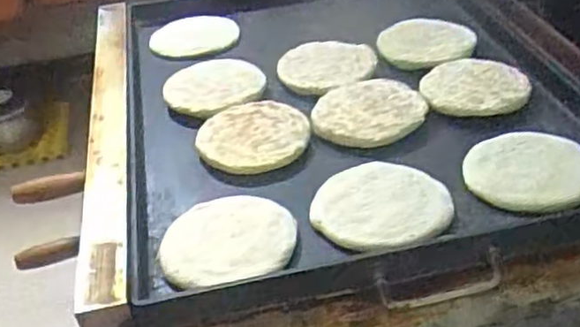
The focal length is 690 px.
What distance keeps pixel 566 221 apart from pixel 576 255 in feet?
0.136

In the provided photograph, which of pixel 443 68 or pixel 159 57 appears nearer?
pixel 443 68

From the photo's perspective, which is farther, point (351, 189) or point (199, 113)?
point (199, 113)

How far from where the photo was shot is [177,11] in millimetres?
1088

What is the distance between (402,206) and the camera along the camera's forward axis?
0.655 meters

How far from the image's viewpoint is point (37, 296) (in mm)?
2213

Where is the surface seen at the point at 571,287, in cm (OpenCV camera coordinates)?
(26.6, 11.7, 65.0)

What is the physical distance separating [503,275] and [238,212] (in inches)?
9.83

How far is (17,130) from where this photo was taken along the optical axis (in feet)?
6.751

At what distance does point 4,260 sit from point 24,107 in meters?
0.515

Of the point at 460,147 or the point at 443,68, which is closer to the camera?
the point at 460,147

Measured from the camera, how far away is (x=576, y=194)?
0.641 meters

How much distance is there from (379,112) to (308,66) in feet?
0.443

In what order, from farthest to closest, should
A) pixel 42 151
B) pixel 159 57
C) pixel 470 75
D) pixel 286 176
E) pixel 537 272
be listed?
pixel 42 151, pixel 159 57, pixel 470 75, pixel 286 176, pixel 537 272

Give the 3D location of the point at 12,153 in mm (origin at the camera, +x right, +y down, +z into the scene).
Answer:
(-829, -30, 2073)

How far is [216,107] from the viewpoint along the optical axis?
83.5 cm

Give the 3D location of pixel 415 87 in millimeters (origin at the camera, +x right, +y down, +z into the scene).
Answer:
(151, -91, 836)

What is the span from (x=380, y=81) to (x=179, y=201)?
0.287 meters

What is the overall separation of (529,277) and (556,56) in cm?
27.4

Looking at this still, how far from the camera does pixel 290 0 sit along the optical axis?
1.075 metres

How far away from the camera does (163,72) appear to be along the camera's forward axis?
0.953 meters

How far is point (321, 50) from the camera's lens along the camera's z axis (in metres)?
0.904

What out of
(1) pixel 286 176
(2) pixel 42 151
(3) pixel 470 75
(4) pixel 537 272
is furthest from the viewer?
(2) pixel 42 151
